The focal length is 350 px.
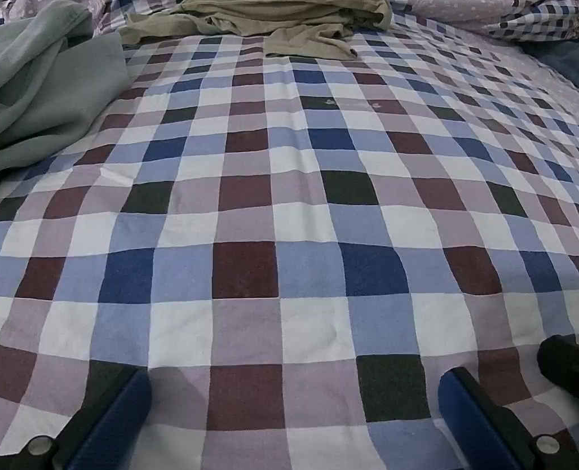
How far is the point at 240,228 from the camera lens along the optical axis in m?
0.152

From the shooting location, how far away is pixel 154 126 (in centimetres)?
22.4

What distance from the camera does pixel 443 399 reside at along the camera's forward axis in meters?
0.095

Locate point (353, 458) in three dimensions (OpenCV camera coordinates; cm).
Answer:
(1.8, 6.4, 8.3)

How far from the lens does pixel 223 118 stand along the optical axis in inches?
8.92

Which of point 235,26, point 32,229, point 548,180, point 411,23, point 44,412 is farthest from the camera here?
point 411,23

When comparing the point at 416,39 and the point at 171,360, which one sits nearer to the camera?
the point at 171,360

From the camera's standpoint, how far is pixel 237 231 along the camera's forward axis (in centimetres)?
15.1

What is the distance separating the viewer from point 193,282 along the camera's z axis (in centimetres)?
13.2

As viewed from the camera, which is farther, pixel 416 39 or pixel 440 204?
pixel 416 39

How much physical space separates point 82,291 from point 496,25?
857 mm

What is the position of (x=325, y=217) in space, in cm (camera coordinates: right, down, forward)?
(1.7, -0.8, 15.8)

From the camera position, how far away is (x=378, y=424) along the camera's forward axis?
0.093 m

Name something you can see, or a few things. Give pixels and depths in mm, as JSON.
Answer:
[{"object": "tan garment", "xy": [277, 12], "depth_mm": 366}, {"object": "bed", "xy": [300, 231], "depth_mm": 152}]

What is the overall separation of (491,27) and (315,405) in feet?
2.715

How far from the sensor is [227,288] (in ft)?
0.427

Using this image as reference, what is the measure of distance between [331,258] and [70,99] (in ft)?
0.802

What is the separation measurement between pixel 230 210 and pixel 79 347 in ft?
0.299
